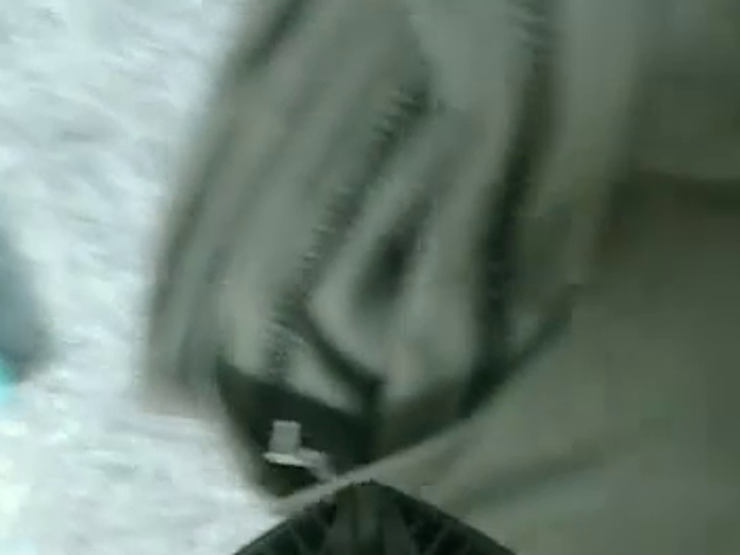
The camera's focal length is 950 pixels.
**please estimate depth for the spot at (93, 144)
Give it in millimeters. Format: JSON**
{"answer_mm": 184}

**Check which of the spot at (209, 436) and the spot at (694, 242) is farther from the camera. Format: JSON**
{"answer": "spot at (209, 436)"}

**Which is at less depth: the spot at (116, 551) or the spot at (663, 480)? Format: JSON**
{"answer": "spot at (663, 480)"}

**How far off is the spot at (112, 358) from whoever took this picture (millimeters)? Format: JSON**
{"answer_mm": 195}

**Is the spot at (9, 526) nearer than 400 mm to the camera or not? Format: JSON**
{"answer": true}

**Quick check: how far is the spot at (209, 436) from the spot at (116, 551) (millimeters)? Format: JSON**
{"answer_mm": 35}

